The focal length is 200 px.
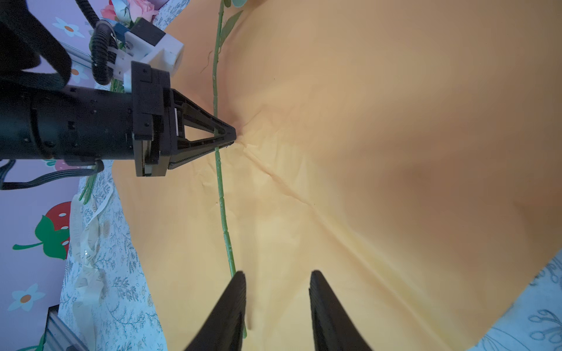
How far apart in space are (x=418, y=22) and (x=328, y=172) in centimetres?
14.3

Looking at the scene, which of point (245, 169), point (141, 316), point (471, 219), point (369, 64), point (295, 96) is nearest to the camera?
point (471, 219)

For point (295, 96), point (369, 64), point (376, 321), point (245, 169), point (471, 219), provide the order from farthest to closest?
point (245, 169) > point (295, 96) > point (369, 64) > point (376, 321) > point (471, 219)

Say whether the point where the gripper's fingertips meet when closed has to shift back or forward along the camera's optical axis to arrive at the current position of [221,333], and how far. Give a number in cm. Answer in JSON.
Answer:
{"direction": "back", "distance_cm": 3.4}

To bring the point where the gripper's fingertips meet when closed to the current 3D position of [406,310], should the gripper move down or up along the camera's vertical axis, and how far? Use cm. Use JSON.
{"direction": "down", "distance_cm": 4.7}

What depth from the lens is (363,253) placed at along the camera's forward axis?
167mm

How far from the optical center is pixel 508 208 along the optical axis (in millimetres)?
127

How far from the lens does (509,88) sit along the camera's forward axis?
13.4cm

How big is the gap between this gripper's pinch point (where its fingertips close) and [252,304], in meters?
0.153

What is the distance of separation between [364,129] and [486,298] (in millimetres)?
137

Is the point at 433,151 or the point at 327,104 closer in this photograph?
the point at 433,151

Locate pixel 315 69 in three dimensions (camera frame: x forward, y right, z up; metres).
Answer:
(0.215, 0.042, 0.104)

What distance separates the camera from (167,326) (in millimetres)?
289

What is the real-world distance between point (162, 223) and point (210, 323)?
31.9 cm

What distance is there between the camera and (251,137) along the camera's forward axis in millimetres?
251

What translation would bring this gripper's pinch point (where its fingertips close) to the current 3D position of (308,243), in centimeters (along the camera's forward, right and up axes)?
(10.0, 3.2, -1.6)

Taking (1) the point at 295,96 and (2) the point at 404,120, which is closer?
(2) the point at 404,120

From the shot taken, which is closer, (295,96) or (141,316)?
(295,96)

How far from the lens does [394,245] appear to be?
157mm

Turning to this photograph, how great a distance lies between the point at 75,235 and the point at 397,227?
2.322 ft

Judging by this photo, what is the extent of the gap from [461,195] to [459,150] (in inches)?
1.22

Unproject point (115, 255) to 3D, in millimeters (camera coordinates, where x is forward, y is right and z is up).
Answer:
(405, -334, -162)

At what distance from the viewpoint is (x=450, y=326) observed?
133 millimetres

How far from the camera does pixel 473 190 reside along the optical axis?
0.137 m

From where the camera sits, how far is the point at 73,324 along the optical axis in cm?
47.2

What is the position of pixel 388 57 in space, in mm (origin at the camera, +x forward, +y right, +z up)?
(178, 100, 97)

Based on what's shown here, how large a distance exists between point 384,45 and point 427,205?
137mm
